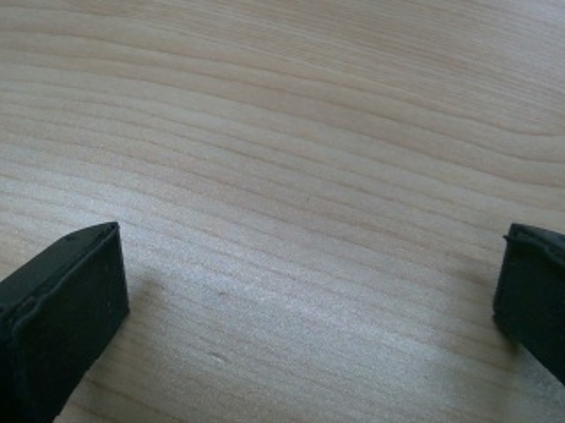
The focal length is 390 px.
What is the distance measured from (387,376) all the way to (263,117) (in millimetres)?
82

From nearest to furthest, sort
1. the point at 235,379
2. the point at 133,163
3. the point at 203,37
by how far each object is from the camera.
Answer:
the point at 235,379, the point at 133,163, the point at 203,37

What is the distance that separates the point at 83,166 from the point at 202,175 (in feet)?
0.12

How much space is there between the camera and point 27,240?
4.09 inches

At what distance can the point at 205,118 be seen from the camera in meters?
0.12

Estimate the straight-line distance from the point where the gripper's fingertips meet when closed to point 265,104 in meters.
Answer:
0.04

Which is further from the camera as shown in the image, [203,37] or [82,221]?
[203,37]

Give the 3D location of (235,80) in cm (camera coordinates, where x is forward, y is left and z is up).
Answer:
(12.9, 1.6, 4.4)

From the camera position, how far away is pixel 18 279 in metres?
0.06

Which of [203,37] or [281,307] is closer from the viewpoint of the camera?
[281,307]

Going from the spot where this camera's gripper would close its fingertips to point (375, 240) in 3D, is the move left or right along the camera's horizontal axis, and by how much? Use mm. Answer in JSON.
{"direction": "right", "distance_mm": 19}

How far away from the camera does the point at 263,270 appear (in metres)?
0.10

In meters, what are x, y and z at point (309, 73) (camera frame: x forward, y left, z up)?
(0.130, -0.009, 0.047)

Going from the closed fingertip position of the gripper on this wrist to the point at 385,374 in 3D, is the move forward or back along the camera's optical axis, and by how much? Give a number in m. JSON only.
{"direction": "back", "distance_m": 0.022}

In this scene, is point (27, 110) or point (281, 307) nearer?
point (281, 307)

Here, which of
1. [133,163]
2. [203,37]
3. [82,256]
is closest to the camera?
[82,256]

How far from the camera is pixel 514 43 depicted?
13.7 centimetres

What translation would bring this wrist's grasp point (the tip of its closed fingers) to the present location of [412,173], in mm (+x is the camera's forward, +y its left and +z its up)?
(1, -32, 18)

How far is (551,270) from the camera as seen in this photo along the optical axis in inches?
2.76

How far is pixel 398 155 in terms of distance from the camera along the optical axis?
0.12m

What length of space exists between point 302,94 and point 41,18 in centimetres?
10.5

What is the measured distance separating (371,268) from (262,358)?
0.118 ft

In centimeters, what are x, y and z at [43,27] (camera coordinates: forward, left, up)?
(14.0, 9.0, 6.9)

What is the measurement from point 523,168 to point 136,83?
125mm

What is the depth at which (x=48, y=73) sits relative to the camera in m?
0.13

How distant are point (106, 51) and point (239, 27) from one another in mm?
48

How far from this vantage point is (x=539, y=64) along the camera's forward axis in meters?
0.13
